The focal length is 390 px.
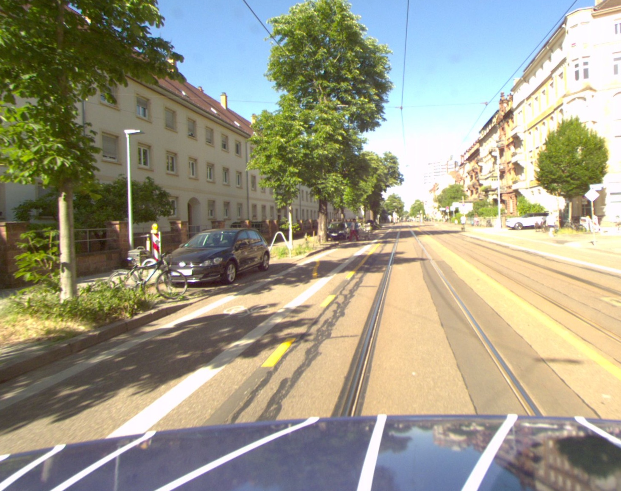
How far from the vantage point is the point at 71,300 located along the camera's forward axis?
7288 millimetres

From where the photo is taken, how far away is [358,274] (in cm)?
1151

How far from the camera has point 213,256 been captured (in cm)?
1063

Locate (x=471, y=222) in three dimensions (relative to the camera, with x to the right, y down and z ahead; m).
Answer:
(24.80, -3.47, 55.00)

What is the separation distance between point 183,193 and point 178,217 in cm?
176

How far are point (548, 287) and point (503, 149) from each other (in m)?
57.1

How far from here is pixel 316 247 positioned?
74.8 ft

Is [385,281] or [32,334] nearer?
[32,334]

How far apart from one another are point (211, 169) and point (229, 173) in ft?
9.54

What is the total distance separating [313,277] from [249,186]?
29.7 metres

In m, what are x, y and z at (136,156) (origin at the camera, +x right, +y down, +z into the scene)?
(-9.73, -5.27, 24.55)

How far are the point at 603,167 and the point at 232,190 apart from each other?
31056 mm

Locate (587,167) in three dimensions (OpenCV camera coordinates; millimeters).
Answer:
(21151, -5878, 25689)

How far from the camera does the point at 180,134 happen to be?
94.4ft

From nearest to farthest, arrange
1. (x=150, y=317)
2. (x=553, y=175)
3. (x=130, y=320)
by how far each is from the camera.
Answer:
1. (x=130, y=320)
2. (x=150, y=317)
3. (x=553, y=175)

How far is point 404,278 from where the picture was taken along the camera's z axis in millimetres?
10653

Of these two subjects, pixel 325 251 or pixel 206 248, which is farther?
pixel 325 251

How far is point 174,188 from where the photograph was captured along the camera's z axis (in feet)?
92.4

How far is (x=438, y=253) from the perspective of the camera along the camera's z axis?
1700cm

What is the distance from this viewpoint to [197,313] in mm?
8270

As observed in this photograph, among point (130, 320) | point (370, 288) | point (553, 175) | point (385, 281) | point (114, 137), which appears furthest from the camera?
point (553, 175)

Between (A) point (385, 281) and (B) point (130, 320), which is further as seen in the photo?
(A) point (385, 281)

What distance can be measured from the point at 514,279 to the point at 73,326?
30.2ft
